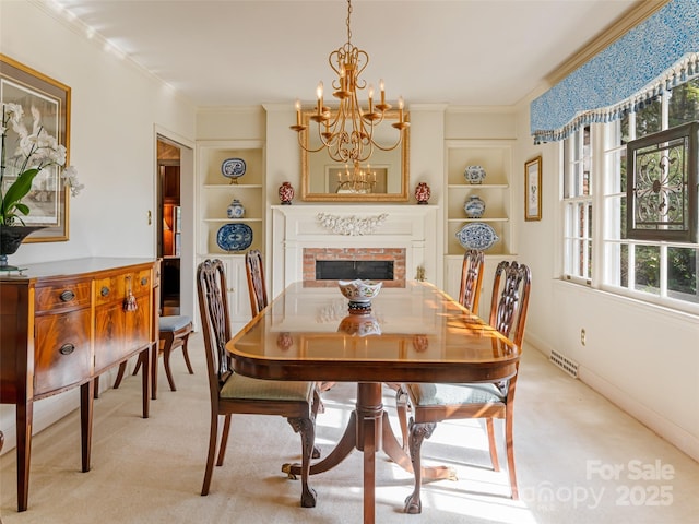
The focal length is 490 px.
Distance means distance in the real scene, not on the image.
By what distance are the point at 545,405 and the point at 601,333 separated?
2.37ft

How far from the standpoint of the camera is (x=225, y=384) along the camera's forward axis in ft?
6.89

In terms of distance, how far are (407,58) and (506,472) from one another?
3123mm

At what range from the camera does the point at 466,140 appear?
218 inches

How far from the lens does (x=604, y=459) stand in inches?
96.4

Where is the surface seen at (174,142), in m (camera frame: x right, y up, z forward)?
(-1.81, 1.23, 5.02)

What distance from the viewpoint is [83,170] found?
3303 millimetres

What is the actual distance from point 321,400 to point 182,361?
66.6 inches

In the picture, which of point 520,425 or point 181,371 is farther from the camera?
point 181,371

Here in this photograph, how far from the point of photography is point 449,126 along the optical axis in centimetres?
552

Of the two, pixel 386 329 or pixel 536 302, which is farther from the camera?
pixel 536 302

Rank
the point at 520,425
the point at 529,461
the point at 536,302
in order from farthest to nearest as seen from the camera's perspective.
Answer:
1. the point at 536,302
2. the point at 520,425
3. the point at 529,461

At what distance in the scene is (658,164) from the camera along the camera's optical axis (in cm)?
284

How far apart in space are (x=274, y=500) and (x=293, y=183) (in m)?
3.86

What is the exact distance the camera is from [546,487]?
7.13 feet

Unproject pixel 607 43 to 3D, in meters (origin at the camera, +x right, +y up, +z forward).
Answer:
(1.81, 1.54, 3.41)

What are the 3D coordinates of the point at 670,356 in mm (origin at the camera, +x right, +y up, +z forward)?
(1772, -522, 2686)

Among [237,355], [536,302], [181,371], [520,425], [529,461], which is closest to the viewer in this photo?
[237,355]

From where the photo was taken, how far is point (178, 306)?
275 inches

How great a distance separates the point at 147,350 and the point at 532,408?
2489 mm

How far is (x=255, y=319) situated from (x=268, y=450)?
32.5 inches

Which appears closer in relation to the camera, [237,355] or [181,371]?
[237,355]

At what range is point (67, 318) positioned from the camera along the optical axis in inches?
85.8
